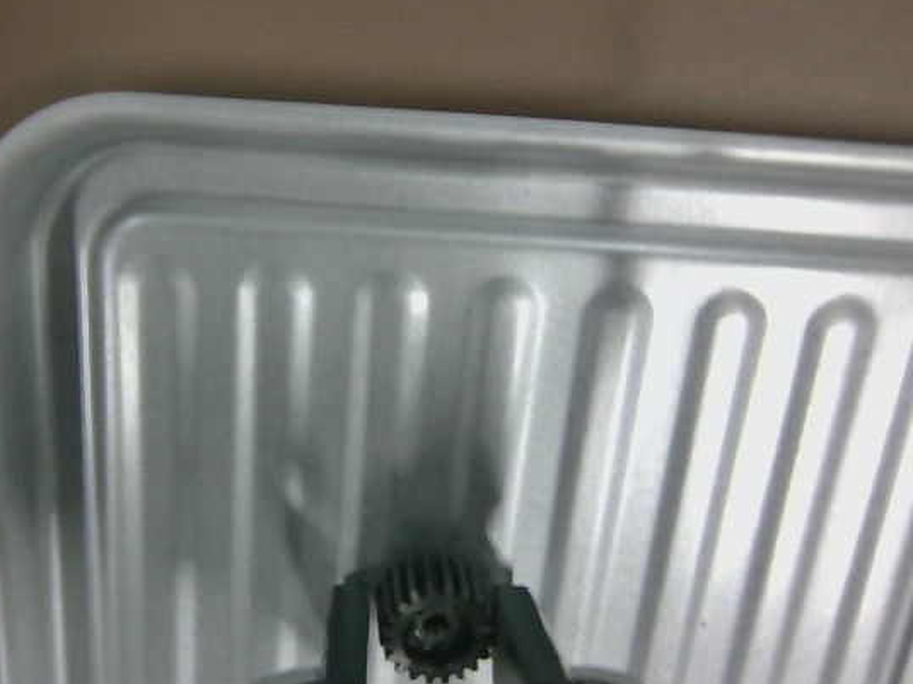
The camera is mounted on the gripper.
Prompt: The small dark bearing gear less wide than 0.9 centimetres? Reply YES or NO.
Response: NO

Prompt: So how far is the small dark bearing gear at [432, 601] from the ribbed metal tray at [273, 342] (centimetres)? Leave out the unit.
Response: 5.4

